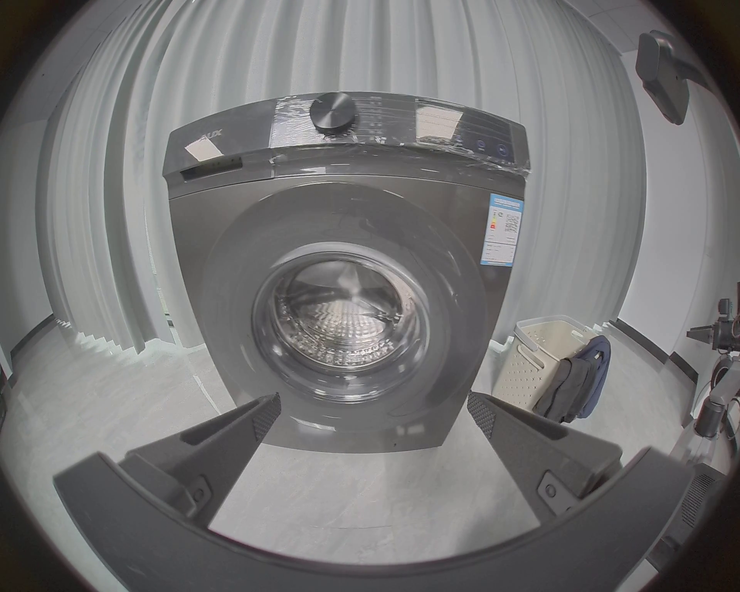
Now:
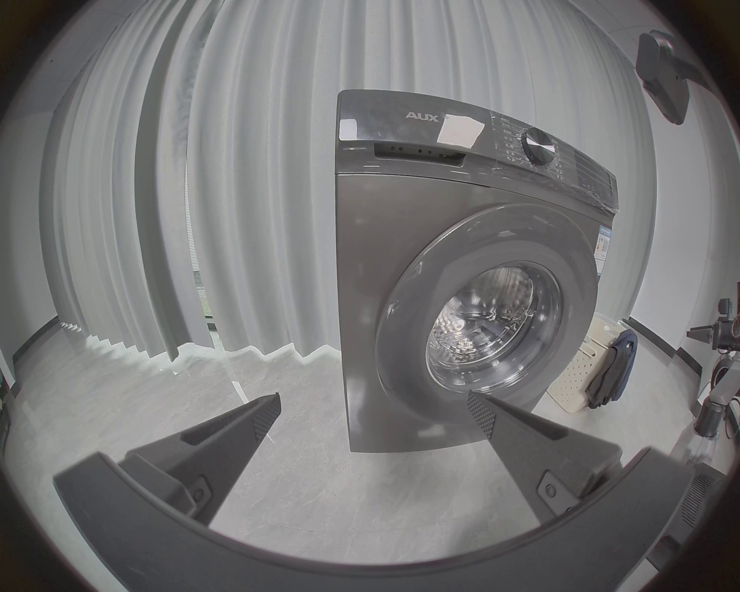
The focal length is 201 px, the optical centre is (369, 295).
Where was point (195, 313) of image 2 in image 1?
[157, 311]
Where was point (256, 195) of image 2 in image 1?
hidden
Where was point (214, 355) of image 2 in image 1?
[175, 350]
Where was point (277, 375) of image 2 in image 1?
hidden
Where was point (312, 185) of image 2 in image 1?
hidden
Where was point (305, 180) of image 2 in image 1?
hidden
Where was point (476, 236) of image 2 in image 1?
[251, 233]
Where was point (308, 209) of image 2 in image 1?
hidden
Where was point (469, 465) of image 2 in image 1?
[374, 475]
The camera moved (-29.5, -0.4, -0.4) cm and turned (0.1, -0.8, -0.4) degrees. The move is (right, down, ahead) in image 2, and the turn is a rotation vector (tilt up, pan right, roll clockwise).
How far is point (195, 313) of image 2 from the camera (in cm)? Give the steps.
In image 1: (157, 311)
Lens distortion: too large to triangulate
Depth ≈ 78.3 cm
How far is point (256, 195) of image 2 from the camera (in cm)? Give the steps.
In image 1: hidden, so can't triangulate
Depth ≈ 69.2 cm
